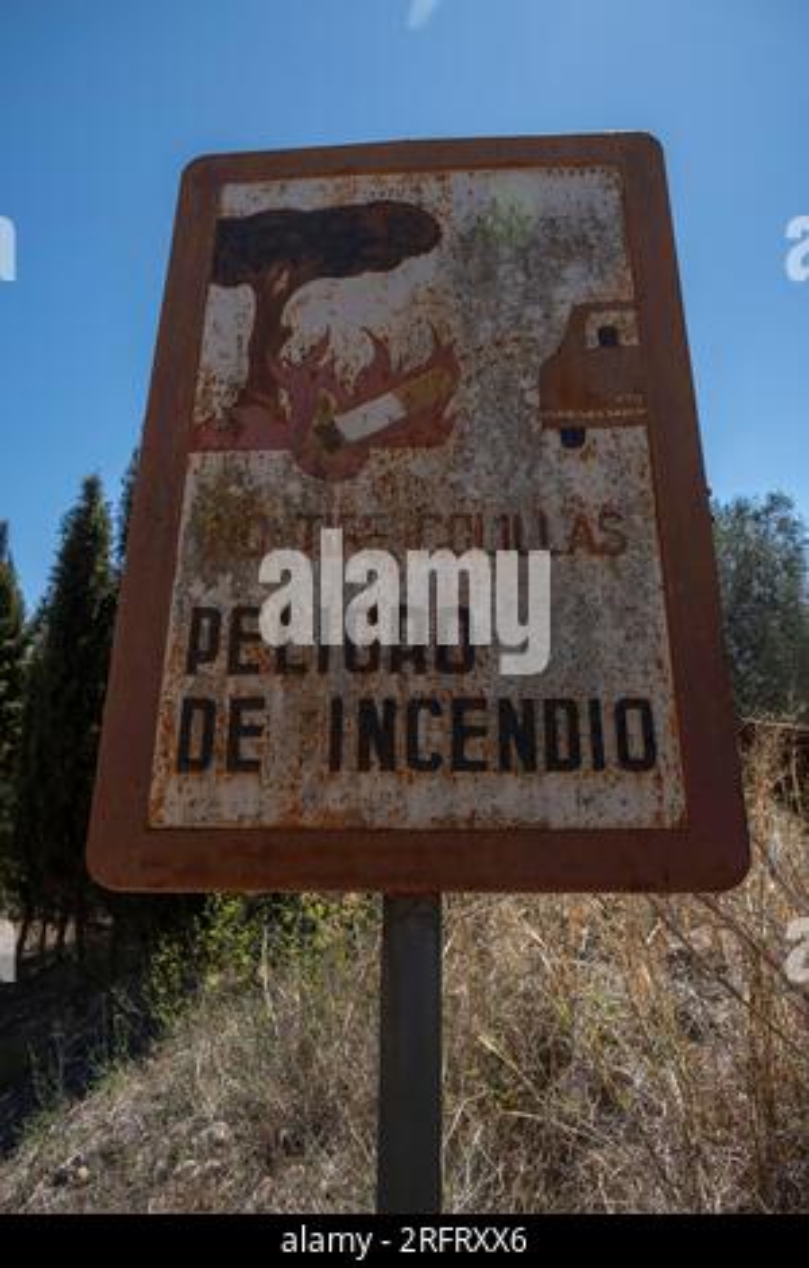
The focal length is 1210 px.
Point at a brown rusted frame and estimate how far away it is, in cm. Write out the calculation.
Pixel: (462, 845)
Opposite edges: (386, 888), (484, 144)
Span in pixels = √((484 - 386)² + (888 - 144)²) = 750 px
Physical span ≈ 91.6 cm
Depth = focal length · physical span / span in pixels = 1210 · 91.6 / 750 = 147.8 cm
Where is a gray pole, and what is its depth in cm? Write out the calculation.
Pixel: (411, 1058)
Opposite edges: (408, 1212), (413, 899)
Span in pixels = √((413 - 408)² + (1212 - 899)²) = 313 px
Physical span ≈ 36.1 cm
Depth = focal length · physical span / span in pixels = 1210 · 36.1 / 313 = 139.6 cm
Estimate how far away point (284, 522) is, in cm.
158.3
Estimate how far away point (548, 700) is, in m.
1.483
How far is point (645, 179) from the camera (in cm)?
175.9
